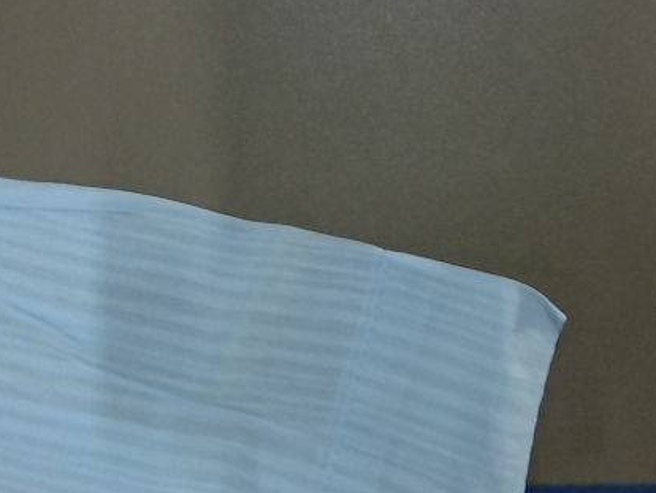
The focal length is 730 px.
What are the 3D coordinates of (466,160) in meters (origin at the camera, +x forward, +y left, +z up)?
(0.191, -0.037, 0.023)

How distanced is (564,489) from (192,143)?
0.131 meters

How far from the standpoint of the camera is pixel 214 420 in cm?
19.1

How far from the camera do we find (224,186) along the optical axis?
0.643 feet

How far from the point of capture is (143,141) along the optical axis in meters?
0.199

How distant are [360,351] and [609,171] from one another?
8.0 centimetres

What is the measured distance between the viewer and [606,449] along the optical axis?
18.4 centimetres

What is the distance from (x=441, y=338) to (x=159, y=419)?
2.93 inches

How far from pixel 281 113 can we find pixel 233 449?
87mm

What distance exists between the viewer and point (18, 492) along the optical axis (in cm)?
19.4

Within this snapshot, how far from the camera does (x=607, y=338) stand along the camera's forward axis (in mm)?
186

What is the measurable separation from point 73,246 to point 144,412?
1.85 inches

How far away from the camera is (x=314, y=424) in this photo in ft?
0.621

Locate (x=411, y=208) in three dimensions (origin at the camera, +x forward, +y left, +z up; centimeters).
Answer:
(19.2, -2.2, 1.0)

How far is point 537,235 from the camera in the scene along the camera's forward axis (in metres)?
0.189

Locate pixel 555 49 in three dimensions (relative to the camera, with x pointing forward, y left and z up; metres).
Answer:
(0.191, -0.061, 0.053)

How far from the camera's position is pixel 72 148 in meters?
0.200

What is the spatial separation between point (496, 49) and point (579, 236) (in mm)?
55
